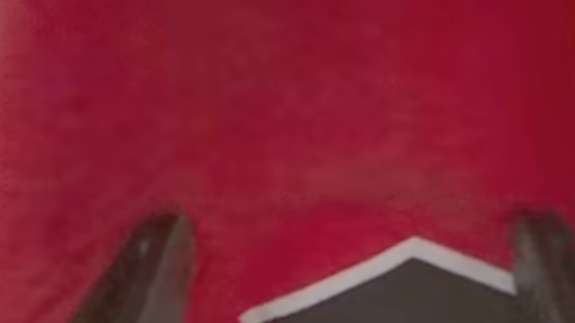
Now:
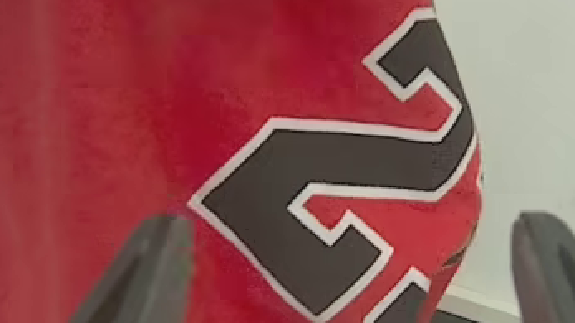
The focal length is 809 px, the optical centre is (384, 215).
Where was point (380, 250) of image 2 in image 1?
moved
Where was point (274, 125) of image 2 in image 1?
moved
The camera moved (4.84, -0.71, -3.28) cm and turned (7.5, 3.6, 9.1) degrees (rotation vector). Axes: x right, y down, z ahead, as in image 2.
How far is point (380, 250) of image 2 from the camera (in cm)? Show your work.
Match in image 1: it moved, so can't triangulate
Depth ≈ 19.4 cm
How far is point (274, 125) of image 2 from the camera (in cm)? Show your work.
Match in image 1: it moved, so can't triangulate
Depth ≈ 17.8 cm
